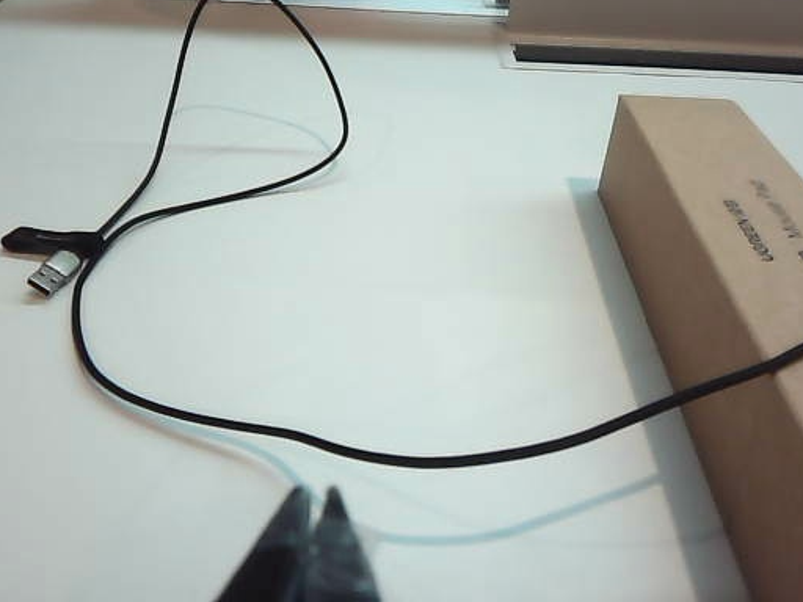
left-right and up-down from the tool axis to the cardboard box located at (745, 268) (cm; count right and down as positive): 14.7, 6.8
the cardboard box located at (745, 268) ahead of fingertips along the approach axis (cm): 17.0
